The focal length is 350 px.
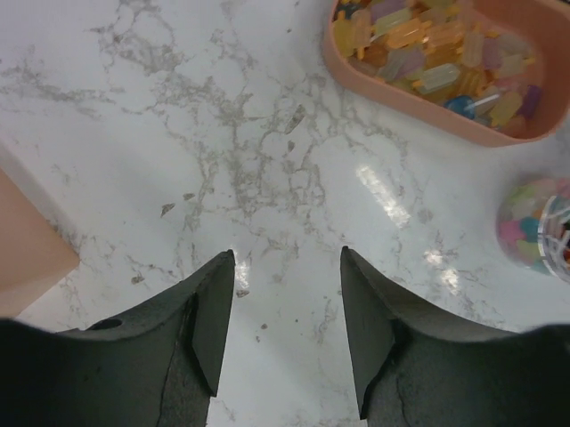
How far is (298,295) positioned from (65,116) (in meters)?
0.236

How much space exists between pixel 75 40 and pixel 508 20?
0.342 metres

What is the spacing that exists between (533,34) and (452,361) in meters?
0.328

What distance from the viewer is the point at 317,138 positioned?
0.286 meters

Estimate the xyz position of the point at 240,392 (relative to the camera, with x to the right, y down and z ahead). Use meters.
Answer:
(-0.042, 0.150, 0.293)

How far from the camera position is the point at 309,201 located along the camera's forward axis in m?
0.288

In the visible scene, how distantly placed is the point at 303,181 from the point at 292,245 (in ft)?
0.178

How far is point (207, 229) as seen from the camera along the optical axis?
284mm

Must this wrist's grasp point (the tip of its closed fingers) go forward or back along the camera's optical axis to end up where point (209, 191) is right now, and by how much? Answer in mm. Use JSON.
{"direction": "forward", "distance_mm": 134}

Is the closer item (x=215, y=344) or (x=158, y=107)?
(x=215, y=344)

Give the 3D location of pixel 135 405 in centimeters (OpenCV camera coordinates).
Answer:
(-2.7, 3.3, 6.0)

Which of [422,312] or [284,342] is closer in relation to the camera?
[422,312]

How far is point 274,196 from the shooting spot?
0.286 meters

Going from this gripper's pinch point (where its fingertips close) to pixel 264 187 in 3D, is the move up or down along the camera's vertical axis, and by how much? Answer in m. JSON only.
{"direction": "up", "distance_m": 0.041}

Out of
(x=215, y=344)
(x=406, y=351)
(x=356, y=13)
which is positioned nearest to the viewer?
(x=406, y=351)

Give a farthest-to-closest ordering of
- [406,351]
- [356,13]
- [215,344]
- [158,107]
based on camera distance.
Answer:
[158,107]
[356,13]
[215,344]
[406,351]

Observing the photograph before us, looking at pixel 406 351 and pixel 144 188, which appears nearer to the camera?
pixel 406 351

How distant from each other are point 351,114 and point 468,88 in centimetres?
9.2

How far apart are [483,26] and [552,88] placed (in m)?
0.074

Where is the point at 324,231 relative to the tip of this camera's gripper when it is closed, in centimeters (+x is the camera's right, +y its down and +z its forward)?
(3.0, -0.5, 14.1)

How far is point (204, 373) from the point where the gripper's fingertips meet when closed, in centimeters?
6.4

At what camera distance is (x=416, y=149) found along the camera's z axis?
292mm

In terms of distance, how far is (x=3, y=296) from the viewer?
204mm

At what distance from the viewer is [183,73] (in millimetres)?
277

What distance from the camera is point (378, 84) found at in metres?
0.244

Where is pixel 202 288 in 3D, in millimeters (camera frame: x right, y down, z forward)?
(-25, 21, 99)

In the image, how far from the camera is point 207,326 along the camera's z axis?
0.099 meters
